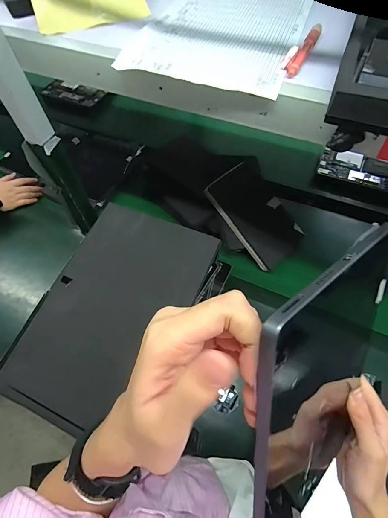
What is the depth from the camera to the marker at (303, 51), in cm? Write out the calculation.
Edge pixels: (321, 26), (286, 77)
Actual size across the line of sight ~ 7.8 cm
Size in the image = sqrt((321 - 286)**2 + (77 - 26)**2) = 62 px
Focal length ~ 300 px
Distance = focal length * actual size / size in the image = 300 * 7.8 / 62 = 37.7 cm
